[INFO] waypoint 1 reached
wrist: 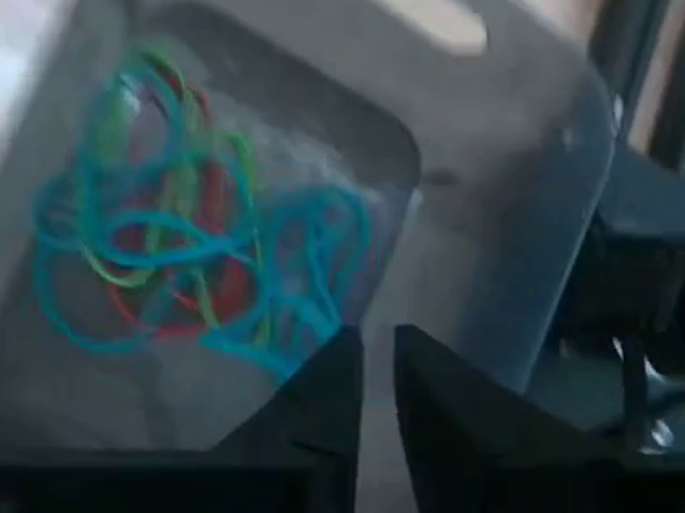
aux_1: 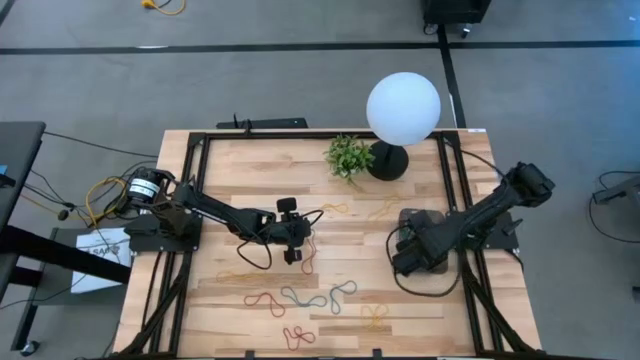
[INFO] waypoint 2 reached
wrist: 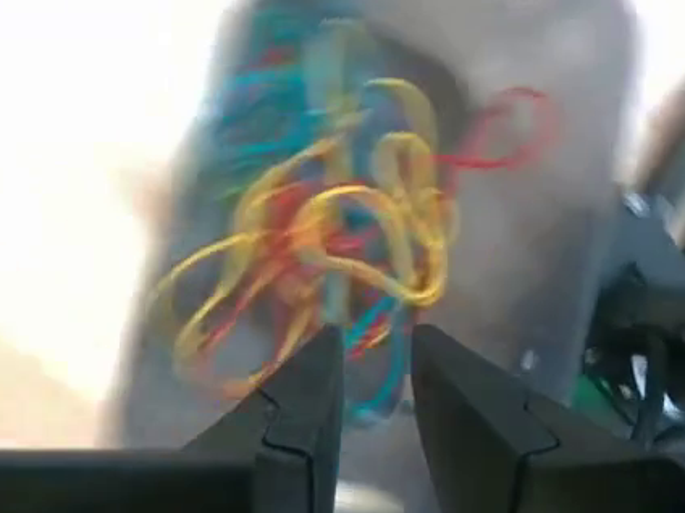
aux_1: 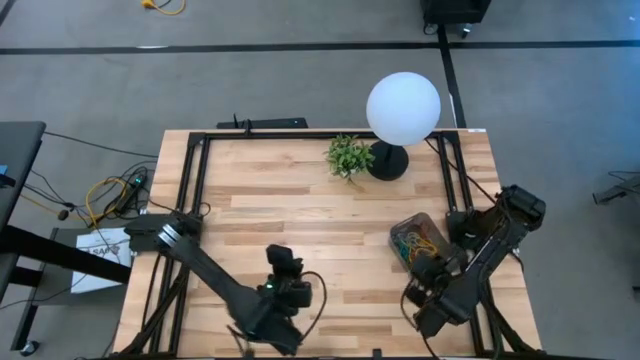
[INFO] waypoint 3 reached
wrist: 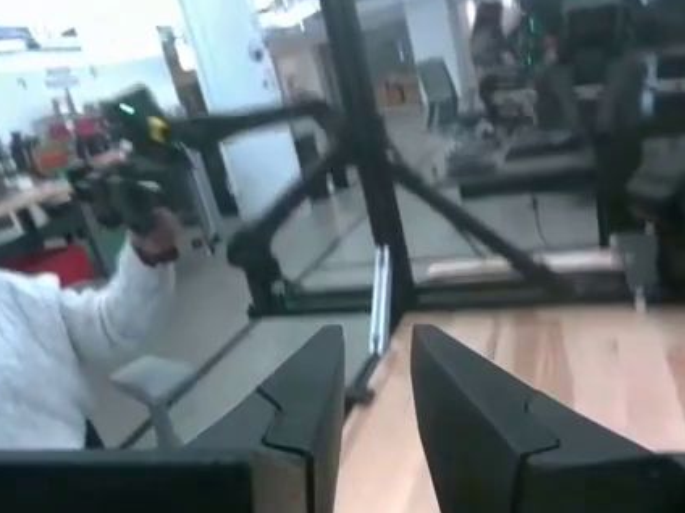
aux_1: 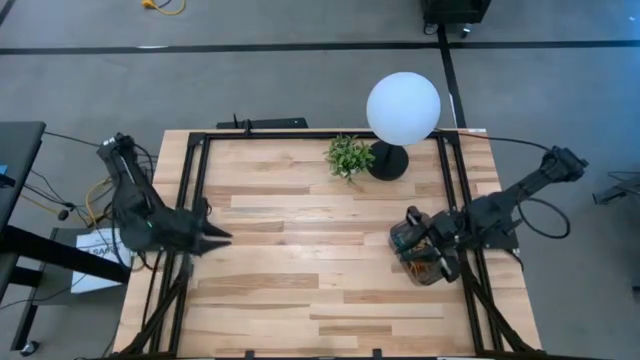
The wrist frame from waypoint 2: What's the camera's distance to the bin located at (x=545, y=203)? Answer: Estimated at 287 millimetres.
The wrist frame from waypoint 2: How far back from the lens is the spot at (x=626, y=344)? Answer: Depth: 236 millimetres.
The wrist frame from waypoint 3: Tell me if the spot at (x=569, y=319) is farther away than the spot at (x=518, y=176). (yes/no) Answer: no
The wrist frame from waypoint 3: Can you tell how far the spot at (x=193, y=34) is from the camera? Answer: That's 3994 millimetres.
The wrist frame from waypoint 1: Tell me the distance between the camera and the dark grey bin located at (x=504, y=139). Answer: Maybe 233 millimetres.
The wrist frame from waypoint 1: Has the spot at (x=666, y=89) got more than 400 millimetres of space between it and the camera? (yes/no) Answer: no
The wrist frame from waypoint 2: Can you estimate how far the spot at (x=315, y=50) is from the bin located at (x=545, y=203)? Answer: Roughly 149 millimetres in a straight line.
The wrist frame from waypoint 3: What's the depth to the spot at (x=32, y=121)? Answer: About 4494 millimetres.
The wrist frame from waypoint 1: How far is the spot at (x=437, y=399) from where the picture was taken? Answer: Roughly 76 millimetres.
